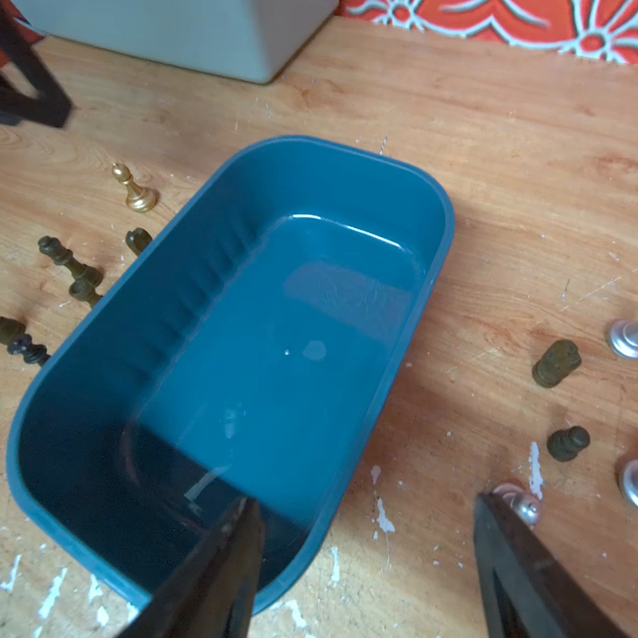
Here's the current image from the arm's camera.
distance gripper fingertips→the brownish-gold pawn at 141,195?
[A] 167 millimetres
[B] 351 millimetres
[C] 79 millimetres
[B]
